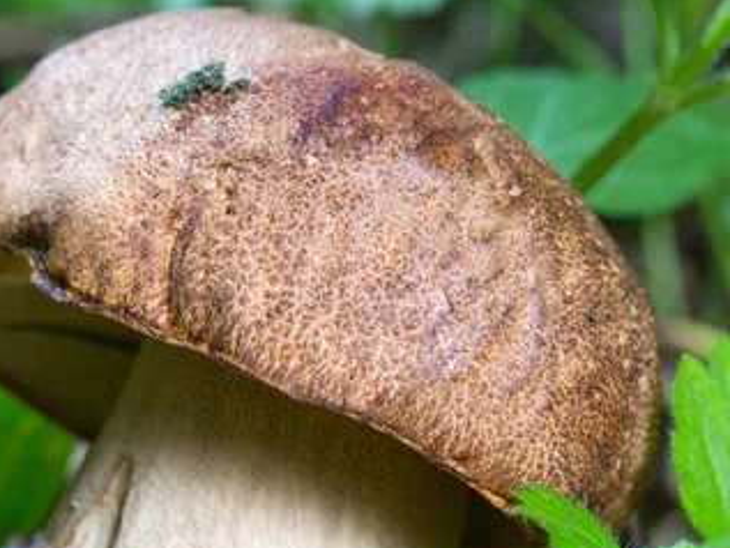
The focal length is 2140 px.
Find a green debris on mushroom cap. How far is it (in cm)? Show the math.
Pixel: (199, 86)
Opposite edges: (160, 97), (249, 79)
Size in pixels = sqrt((249 - 160)^2 + (97 - 79)^2) = 91 px
Actual size: about 1.2 cm
Distance = focal length * actual size / size in pixels = 2140 * 1.2 / 91 = 28.2 cm
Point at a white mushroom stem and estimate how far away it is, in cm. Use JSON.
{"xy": [268, 512], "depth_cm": 29.6}
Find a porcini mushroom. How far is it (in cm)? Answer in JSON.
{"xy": [291, 321], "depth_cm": 26.6}
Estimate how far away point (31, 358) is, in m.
0.352
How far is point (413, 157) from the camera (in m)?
0.279
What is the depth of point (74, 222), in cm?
27.7
